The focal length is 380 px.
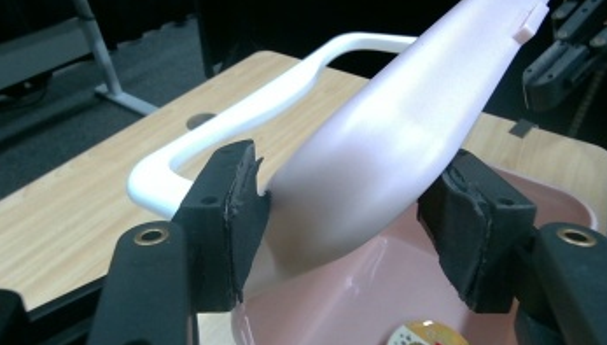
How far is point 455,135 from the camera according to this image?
0.093m

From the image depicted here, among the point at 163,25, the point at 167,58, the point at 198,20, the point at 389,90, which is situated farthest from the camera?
the point at 163,25

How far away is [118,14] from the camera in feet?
7.229

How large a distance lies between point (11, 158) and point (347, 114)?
74.33 inches

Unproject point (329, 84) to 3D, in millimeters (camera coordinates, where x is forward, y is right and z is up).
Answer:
(641, 45, 147)

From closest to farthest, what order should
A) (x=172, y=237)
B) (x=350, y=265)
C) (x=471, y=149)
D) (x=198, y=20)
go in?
1. (x=172, y=237)
2. (x=350, y=265)
3. (x=471, y=149)
4. (x=198, y=20)

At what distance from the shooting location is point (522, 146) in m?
0.508

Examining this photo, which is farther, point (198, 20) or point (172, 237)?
point (198, 20)

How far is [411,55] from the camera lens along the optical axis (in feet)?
0.338

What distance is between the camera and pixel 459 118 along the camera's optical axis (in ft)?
0.314

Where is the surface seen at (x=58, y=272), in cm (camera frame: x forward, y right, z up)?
(37.5, -24.1, -9.8)

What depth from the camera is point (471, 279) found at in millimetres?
81

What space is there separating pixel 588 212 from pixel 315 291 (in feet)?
0.702

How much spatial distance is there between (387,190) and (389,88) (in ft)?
0.085

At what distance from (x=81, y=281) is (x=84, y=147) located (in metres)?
1.427

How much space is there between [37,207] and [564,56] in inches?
20.74

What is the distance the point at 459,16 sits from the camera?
0.122 metres

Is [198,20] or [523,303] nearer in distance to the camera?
[523,303]

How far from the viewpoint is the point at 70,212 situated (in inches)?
17.10

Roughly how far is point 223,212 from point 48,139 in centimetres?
190.2

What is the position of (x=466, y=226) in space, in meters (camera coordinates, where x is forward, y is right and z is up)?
(0.082, 0.036, -0.012)

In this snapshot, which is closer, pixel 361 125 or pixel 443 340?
pixel 361 125

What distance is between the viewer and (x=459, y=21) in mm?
119
